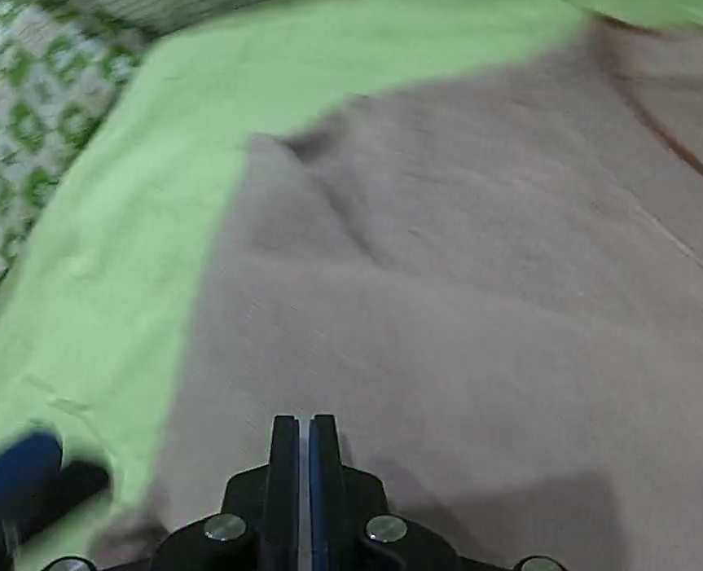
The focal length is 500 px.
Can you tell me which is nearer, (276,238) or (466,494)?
(466,494)

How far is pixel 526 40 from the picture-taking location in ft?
0.596

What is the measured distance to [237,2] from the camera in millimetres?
289

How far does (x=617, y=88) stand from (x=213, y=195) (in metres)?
0.199

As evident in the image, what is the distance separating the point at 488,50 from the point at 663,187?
9.4 centimetres

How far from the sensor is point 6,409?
313mm

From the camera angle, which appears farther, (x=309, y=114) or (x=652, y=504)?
(x=309, y=114)

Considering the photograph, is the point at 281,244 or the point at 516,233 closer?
the point at 516,233

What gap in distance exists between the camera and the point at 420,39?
212 millimetres

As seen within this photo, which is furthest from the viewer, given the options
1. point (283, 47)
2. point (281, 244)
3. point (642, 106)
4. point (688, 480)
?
point (283, 47)

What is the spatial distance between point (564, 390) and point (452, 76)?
0.438 ft

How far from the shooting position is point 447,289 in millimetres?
167

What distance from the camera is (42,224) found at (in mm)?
385

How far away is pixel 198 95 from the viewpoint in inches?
11.58

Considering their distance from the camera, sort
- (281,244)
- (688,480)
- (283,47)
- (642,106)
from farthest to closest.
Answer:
1. (283,47)
2. (281,244)
3. (642,106)
4. (688,480)

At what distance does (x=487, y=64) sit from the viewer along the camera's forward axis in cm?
19.0

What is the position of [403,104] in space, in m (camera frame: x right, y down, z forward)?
(0.023, -0.077, 0.205)

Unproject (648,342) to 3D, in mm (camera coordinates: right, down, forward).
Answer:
(88, 16, 131)

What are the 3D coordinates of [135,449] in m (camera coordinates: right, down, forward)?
(-0.104, 0.080, 0.222)

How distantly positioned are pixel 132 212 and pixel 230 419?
18.1cm

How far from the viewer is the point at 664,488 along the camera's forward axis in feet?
0.369

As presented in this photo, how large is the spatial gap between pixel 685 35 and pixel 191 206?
0.828ft

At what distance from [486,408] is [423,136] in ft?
0.356
